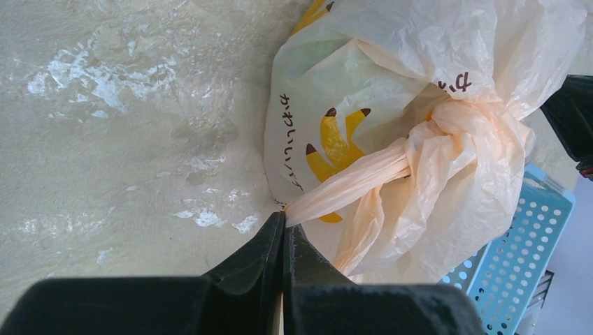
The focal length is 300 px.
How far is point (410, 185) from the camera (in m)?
0.151
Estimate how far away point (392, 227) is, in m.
0.151
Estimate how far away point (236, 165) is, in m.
0.243
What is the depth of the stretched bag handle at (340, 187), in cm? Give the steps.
Real span ≈ 6.5 cm
Opposite edges: (287, 215), (405, 155)
Span in pixels = √((405 - 287)² + (215 - 155)²) = 132 px
Depth = focal length · real span / span in pixels = 300 · 6.5 / 132 = 14.8 cm
